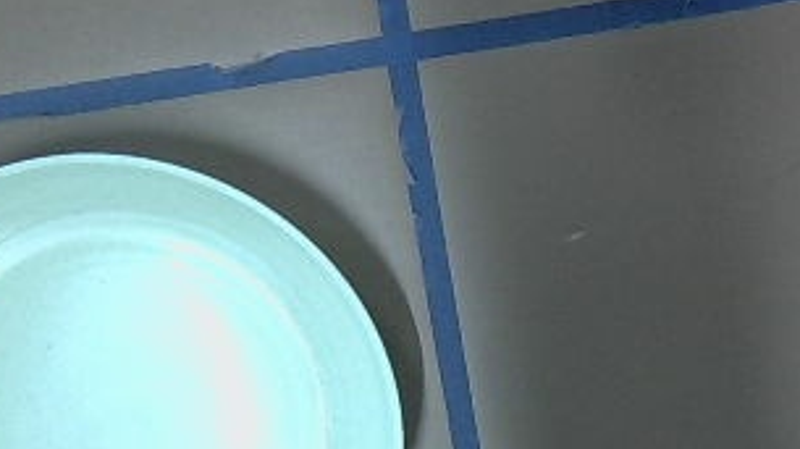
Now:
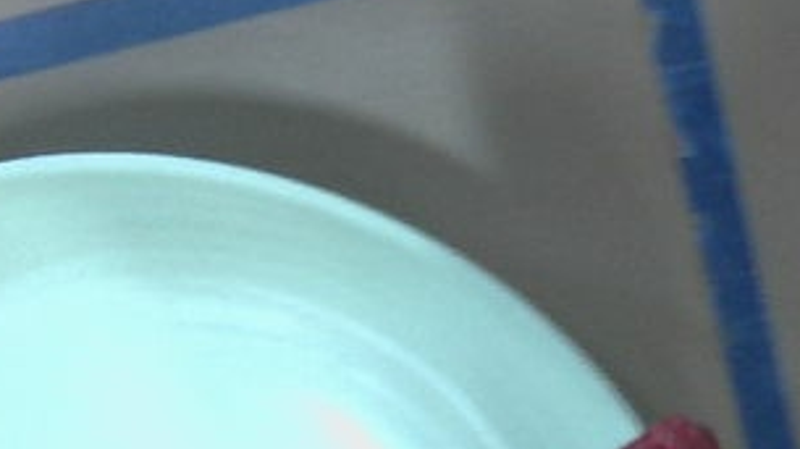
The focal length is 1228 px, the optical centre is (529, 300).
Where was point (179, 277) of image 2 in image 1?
[141, 228]
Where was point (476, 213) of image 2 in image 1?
[304, 207]
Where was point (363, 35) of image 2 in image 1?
[251, 109]
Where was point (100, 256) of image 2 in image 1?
[99, 213]
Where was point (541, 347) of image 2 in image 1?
[332, 275]
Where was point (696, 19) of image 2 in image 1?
[423, 114]
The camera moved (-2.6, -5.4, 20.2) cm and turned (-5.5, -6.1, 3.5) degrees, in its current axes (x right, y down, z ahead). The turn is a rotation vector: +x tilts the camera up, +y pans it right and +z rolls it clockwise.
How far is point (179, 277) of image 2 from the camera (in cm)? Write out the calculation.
In image 1: (141, 228)
Lens distortion: small
Without the rotation = (141, 228) rotated by (5.5, 6.1, -3.5) degrees = (271, 132)
Parallax in y = 132 − 277 = -145 px
Pixels from centre = 132 − 300 = -168 px
Depth = (focal length × move down − pixels from centre × move ahead) / parallax = (1228 × (-5.4) − (-168) × 20.2) / (-145) = (-6631.2 − (-3393.6)) / (-145) = -3237.6 / (-145) = 22.3 cm
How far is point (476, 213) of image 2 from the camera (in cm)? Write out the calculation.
In image 1: (304, 207)
Lens distortion: small
Without the rotation = (304, 207) rotated by (5.5, 6.1, -3.5) degrees = (426, 99)
Parallax in y = 99 − 213 = -114 px
Pixels from centre = 99 − 300 = -201 px
Depth = (focal length × move down − pixels from centre × move ahead) / parallax = (1228 × (-5.4) − (-201) × 20.2) / (-114) = (-6631.2 − (-4060.2)) / (-114) = -2571 / (-114) = 22.6 cm
